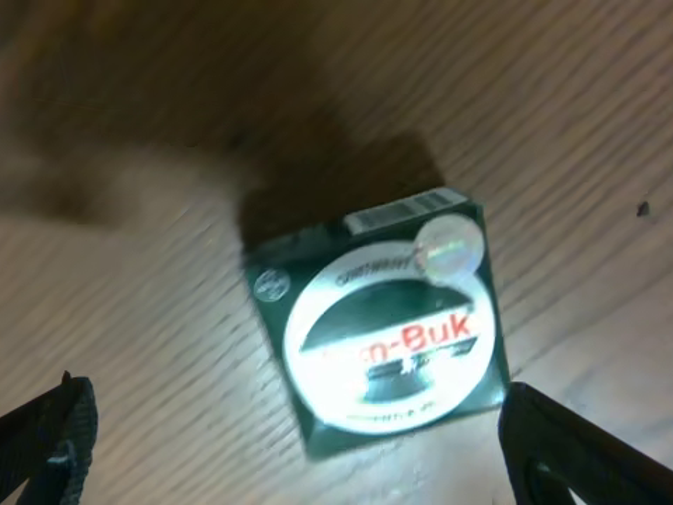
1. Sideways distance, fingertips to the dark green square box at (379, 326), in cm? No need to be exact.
Measured sideways from the fingers, the position of the dark green square box at (379, 326) is 2 cm to the right.
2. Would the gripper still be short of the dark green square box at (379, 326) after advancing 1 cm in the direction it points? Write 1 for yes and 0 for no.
1
